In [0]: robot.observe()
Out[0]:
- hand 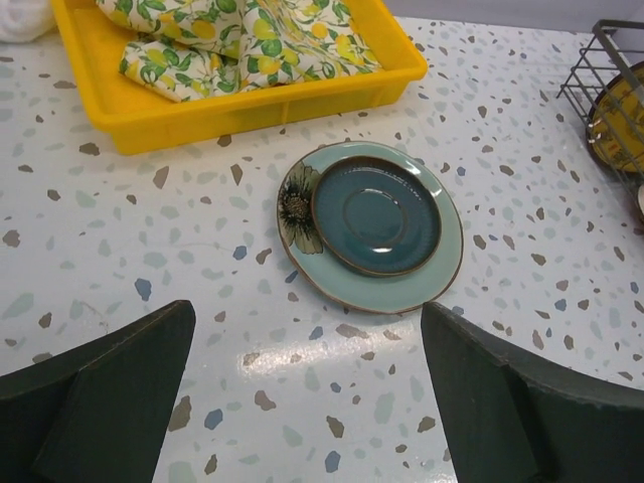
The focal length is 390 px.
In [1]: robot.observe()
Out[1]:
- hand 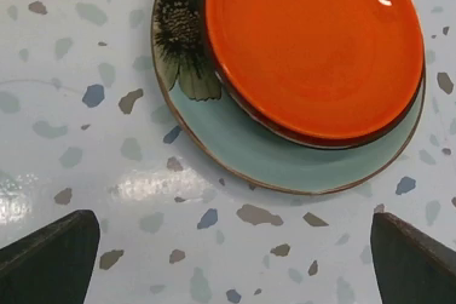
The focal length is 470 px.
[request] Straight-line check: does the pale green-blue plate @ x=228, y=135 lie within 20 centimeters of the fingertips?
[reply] yes
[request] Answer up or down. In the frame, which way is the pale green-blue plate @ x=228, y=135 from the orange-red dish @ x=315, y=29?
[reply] down
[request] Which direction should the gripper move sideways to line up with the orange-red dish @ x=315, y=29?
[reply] right
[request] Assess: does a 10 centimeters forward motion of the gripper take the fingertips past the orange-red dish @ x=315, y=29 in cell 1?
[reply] no
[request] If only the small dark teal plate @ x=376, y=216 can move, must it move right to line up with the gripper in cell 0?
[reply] no
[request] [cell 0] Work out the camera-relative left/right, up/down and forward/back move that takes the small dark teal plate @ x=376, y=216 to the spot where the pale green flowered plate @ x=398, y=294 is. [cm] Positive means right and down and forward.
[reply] (1.6, 7.6, -3.8)
